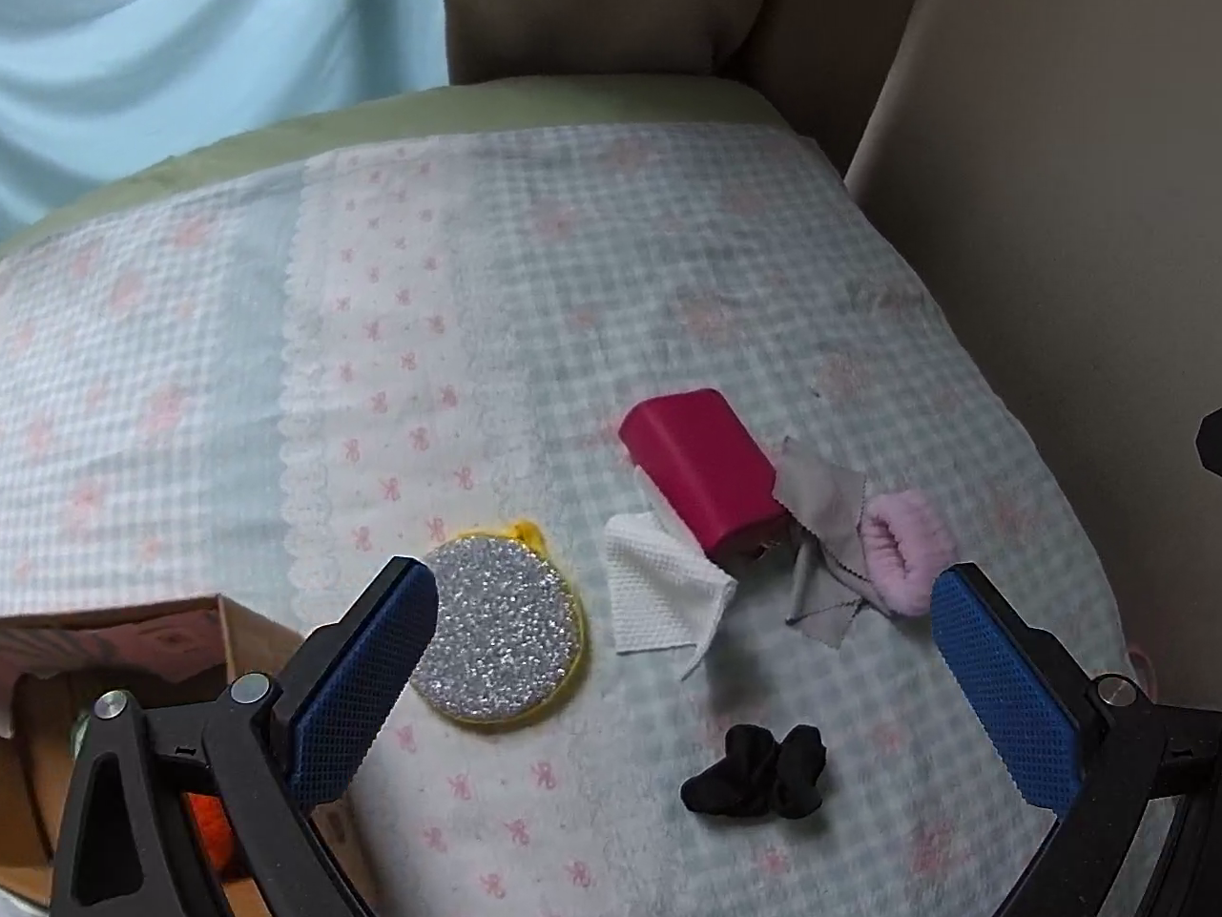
The white cloth located at 662,595 has a depth from the camera of thirteen inches.
Looking through the camera, the black scrunchie located at 757,774 is about ten inches away.
As for the checked bed cover located at 515,272 and the grey cloth located at 819,538, the farther away is the checked bed cover.
The estimate for the length of the red case located at 701,482 is four inches.
The direct distance between the checked bed cover located at 515,272 and the white cloth located at 662,595 works out to eleven inches.
